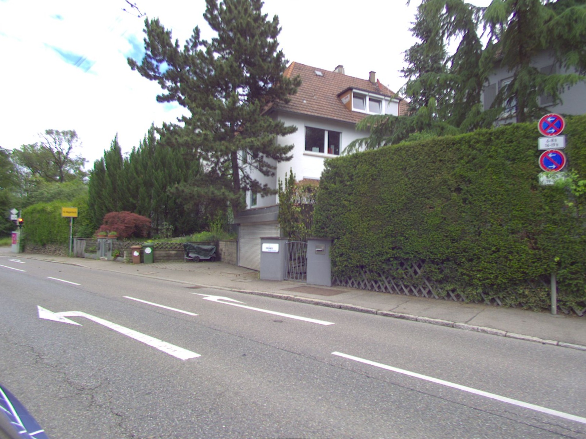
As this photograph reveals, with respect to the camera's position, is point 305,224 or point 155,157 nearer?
point 305,224

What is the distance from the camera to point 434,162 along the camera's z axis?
8.25m

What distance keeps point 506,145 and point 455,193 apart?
1.31m

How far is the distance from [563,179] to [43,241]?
33168 mm

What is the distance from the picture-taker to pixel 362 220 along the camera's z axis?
9339 mm

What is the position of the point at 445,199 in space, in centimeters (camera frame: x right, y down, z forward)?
(334, -43, 794)

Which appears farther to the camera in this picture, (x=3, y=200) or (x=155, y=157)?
(x=3, y=200)

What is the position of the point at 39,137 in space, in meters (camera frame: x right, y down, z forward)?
(-50.02, -15.82, 72.51)

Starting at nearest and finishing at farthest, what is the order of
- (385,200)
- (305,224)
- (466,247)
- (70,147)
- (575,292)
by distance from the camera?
1. (575,292)
2. (466,247)
3. (385,200)
4. (305,224)
5. (70,147)

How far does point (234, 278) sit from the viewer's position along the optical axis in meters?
13.1

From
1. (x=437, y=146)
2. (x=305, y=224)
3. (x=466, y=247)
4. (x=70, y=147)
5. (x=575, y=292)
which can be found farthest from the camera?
(x=70, y=147)

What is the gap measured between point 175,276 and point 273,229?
4.13m

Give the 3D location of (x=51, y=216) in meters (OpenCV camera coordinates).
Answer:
(-17.56, -0.24, 26.72)

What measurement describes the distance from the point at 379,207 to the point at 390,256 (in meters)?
1.20

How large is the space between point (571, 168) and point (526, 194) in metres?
0.89

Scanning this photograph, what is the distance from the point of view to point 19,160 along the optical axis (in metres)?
78.5

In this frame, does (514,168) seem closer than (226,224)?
Yes

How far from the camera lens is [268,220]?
1336 cm

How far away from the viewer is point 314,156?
19.5m

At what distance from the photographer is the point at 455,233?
25.4 ft

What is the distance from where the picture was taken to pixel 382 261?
9.09 meters

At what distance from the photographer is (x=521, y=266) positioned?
22.8 feet

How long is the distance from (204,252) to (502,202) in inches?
618
